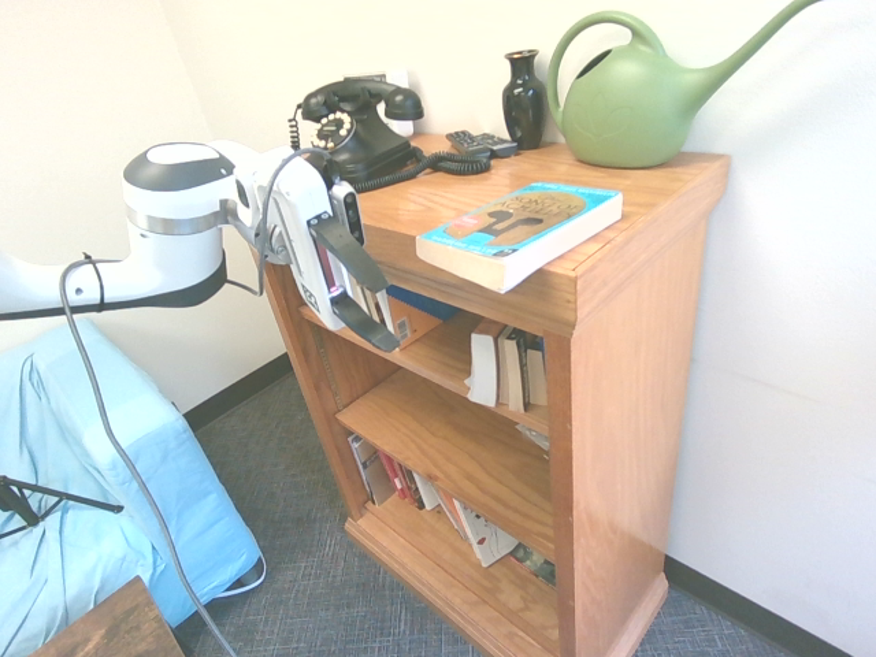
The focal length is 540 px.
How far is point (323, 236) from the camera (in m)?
0.49
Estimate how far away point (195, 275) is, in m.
0.60
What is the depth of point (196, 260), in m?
0.59
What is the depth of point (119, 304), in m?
0.58
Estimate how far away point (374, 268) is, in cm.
47.5
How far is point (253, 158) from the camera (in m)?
0.62
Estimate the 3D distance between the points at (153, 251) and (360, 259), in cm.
25.0
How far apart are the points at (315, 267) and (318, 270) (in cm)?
0.5
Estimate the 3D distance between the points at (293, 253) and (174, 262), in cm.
12.8
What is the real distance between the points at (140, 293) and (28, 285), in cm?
10.1
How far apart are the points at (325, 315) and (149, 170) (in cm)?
22.5
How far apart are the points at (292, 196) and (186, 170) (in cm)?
14.6
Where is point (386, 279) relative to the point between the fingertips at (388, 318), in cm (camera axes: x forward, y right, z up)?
-3.4, 0.2, 3.3
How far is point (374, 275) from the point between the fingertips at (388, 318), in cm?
4.9
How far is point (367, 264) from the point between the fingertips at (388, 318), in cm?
5.6
